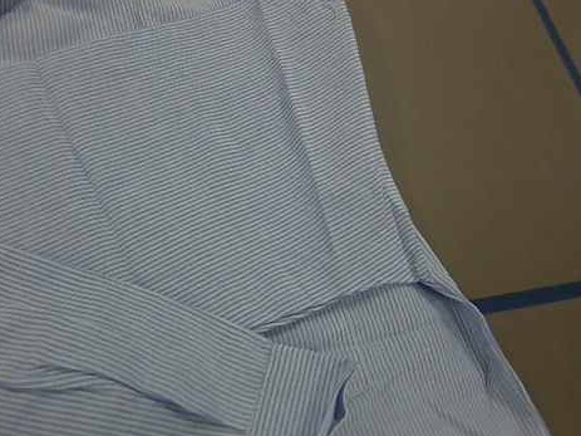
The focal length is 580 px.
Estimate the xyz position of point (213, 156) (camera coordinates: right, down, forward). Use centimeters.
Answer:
(-4.2, -3.4, 32.5)

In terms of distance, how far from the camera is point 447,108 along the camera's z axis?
1.310ft

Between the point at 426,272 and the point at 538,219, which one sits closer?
the point at 426,272

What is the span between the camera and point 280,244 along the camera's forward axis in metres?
0.31

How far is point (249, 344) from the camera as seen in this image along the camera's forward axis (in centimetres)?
27.8

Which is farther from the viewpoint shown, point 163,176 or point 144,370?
point 163,176

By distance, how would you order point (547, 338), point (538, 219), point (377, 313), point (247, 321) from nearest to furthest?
point (247, 321) < point (377, 313) < point (547, 338) < point (538, 219)

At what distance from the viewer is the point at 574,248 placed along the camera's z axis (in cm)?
37.2

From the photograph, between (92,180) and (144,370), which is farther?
(92,180)

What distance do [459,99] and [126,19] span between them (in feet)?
0.74

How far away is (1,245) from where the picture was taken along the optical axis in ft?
0.91

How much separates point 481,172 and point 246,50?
170mm

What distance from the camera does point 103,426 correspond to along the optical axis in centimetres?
24.4

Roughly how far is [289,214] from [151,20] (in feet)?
0.50

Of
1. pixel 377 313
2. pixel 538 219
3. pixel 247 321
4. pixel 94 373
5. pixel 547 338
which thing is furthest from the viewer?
pixel 538 219

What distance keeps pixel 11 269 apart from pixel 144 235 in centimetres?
6.3

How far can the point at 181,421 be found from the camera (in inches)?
10.00

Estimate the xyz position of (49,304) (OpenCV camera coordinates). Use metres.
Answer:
(-0.109, 0.039, 0.263)

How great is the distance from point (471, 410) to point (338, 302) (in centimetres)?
8.9

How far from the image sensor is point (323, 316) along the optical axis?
303mm

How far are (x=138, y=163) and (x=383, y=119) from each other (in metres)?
0.16

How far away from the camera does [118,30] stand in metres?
0.36

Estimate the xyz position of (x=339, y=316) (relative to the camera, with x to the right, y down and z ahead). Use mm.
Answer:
(26, 52, 305)
